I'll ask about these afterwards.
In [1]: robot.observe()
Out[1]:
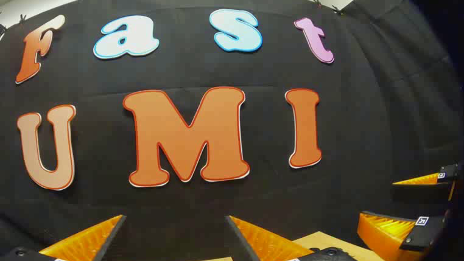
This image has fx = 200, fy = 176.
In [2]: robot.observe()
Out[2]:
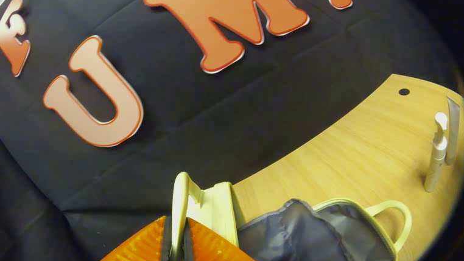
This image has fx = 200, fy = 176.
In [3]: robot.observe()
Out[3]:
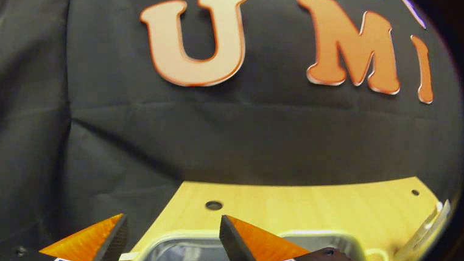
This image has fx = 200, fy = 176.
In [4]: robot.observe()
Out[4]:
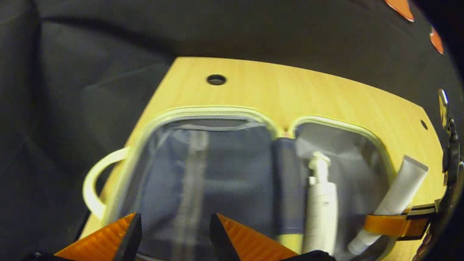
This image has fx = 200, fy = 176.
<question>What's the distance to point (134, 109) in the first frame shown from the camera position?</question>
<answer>About 557 millimeters from the camera.</answer>
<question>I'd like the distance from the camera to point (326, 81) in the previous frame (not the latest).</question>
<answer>It's roughly 524 millimeters from the lens.</answer>
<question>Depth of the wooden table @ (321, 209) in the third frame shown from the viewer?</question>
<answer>556 millimeters.</answer>
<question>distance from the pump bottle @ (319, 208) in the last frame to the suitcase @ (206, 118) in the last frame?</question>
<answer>That's roughly 272 millimeters.</answer>
